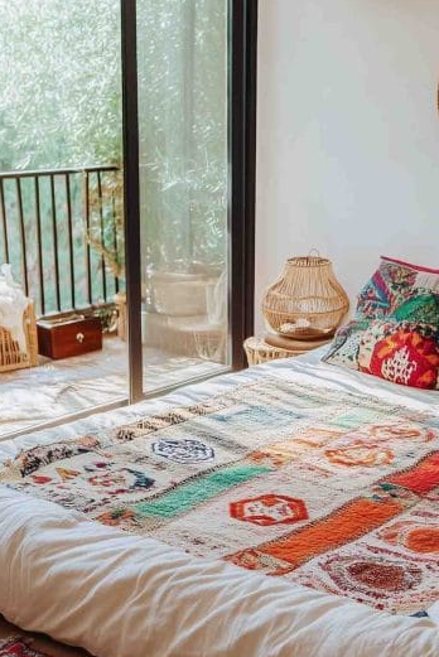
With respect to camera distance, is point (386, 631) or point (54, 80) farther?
point (54, 80)

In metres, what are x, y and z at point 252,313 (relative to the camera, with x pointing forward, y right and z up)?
(5.34, 0.16, 0.07)

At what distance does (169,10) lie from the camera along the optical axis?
478 cm

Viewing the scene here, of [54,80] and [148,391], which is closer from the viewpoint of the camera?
[148,391]

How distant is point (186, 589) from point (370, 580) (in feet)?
1.44

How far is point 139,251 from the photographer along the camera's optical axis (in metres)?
4.82

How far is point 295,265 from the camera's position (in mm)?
4824

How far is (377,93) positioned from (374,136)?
180mm

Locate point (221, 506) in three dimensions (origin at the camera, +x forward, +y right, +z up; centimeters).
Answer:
(305, 1, -49)

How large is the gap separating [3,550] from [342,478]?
1001mm

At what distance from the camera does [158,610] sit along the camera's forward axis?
2.60 metres

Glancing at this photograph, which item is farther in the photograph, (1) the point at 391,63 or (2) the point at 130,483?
(1) the point at 391,63

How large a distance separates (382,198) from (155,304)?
1120 mm

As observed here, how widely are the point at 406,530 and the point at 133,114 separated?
2400 mm

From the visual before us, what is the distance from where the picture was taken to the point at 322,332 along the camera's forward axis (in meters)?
4.78

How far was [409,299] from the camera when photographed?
435 centimetres

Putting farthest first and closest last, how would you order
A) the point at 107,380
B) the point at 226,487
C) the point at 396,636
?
the point at 107,380
the point at 226,487
the point at 396,636

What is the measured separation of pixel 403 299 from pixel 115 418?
1.32m

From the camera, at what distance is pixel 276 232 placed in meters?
5.18

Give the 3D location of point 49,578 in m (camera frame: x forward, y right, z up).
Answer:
(2.77, -0.42, -0.62)

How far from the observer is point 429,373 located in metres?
4.09

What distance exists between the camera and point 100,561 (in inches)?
108

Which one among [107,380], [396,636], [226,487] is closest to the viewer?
[396,636]
